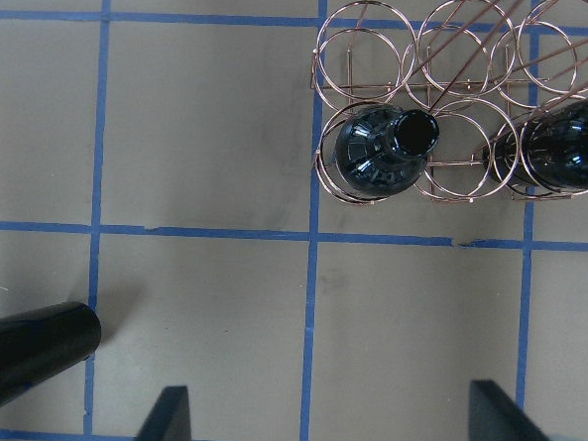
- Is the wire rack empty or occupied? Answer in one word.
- Occupied
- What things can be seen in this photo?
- A copper-coloured wire rack holding dark bottles, a black cylindrical object at the left edge, and a grey surface with blue lines.
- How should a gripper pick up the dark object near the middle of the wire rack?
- Grip it gently but firmly by its narrow neck and lift it clear of the wire rings without snagging them.
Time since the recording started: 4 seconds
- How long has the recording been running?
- 4 seconds
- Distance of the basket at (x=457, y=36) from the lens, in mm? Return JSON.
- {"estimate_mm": 507}
